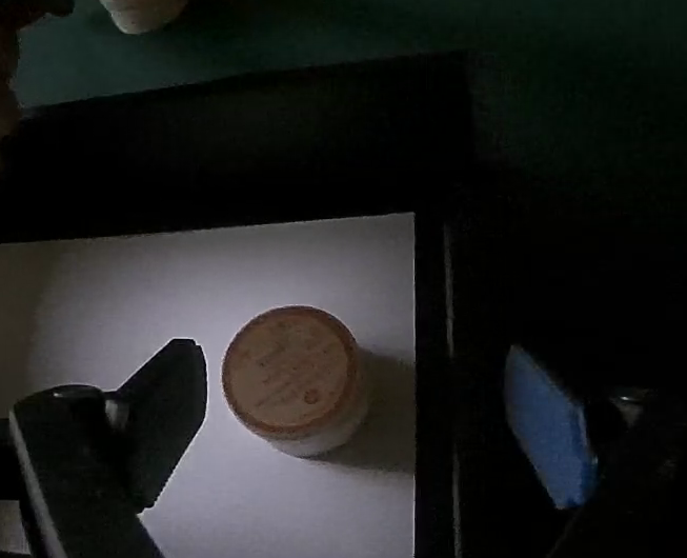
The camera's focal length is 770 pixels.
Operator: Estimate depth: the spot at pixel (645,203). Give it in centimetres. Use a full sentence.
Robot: Relative to the camera, the spot at pixel (645,203) sits at a depth of 25.0 centimeters.
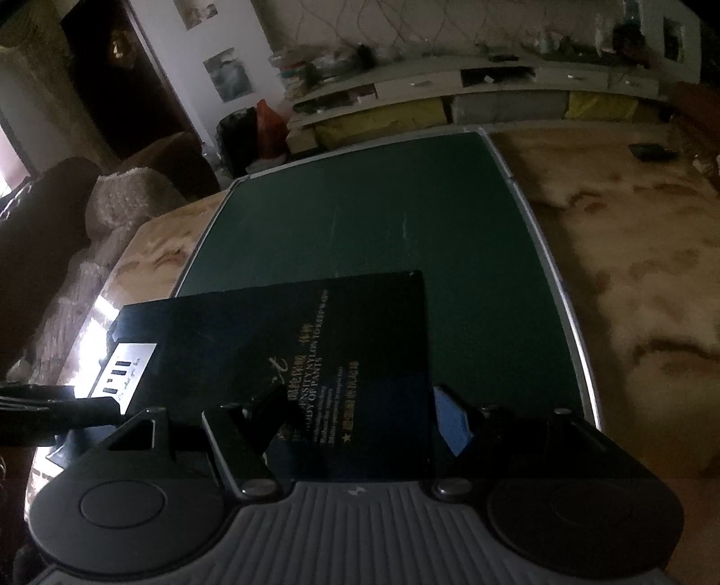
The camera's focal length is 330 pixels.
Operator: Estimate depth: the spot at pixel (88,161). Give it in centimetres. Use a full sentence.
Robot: Relative to the camera, the spot at pixel (88,161) sits at a depth of 127.6 centimeters.
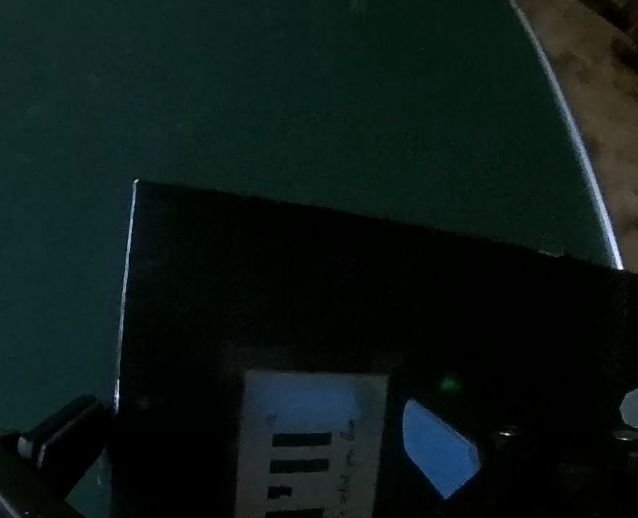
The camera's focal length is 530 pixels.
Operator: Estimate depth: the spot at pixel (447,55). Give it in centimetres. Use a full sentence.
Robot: Relative to the camera, the spot at pixel (447,55) sits at a depth of 46.1 centimeters.
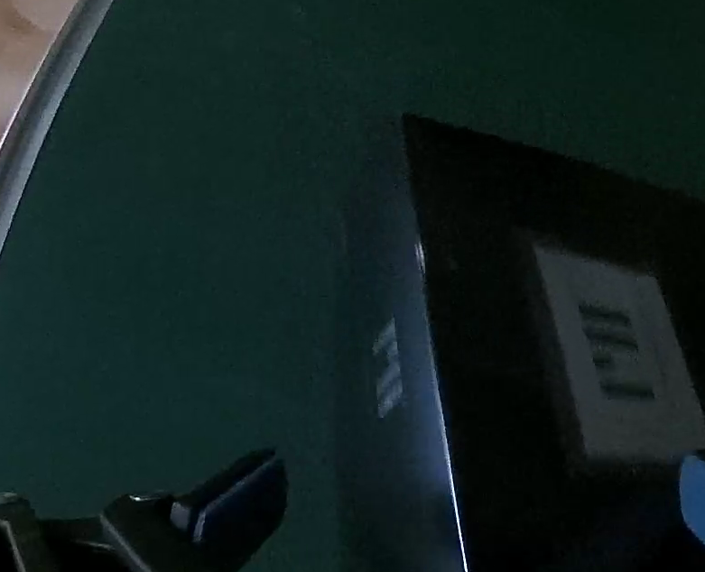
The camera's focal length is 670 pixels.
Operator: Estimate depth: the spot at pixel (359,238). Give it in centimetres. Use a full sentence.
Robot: Relative to the camera, the spot at pixel (359,238) sits at a depth of 25.7 centimeters.
